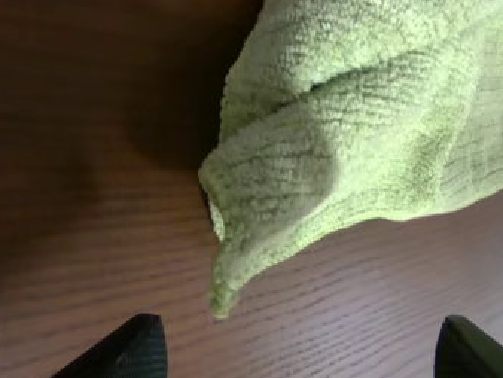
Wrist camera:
Figure out the distance from the fingertips to the cloth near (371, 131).
A: 6.7 centimeters B: 10.2 centimeters C: 15.4 centimeters D: 4.4 centimeters
-> A
